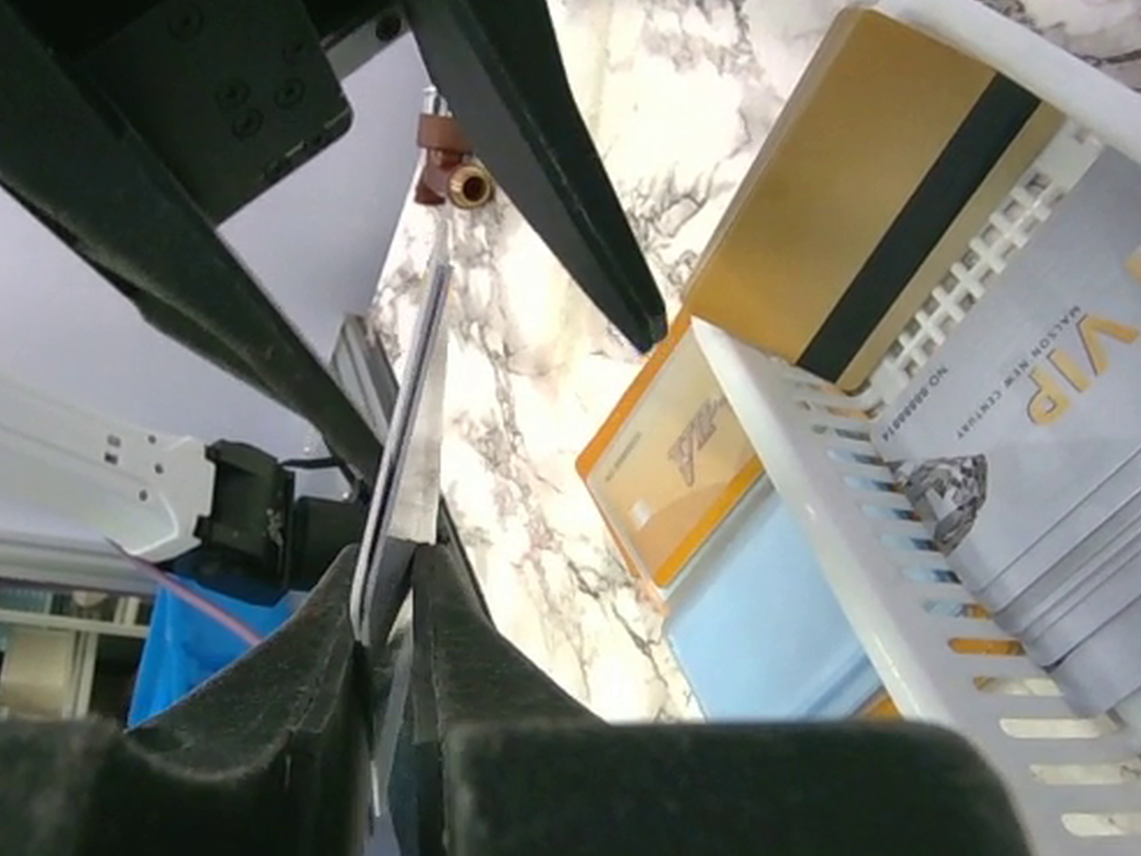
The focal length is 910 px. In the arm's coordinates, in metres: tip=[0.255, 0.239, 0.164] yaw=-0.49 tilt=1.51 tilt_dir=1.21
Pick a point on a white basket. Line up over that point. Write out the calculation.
White basket: pixel (1086, 778)
Where the gripper would land: (904, 647)
Gap right in the image ~ 0.012 m
Gap up in the image ~ -0.027 m
Image right, in the arm's axes = (cos(yaw), sin(yaw)) = (cos(-0.49), sin(-0.49)) = (0.882, -0.471)
Image up, in the arm's axes = (-sin(yaw), cos(yaw)) = (0.471, 0.882)
Move = gap right * image right + gap up * image up = 0.012 * (0.882, -0.471) + (-0.027) * (0.471, 0.882) = (-0.002, -0.029) m
Goal = tip + move = (0.255, 0.239) + (-0.002, -0.029) = (0.253, 0.210) m
Distance to move = sqrt((-0.002)**2 + (-0.029)**2) = 0.029 m
Lined up before moving (within 0.02 m)? 0.029 >= 0.02, so no
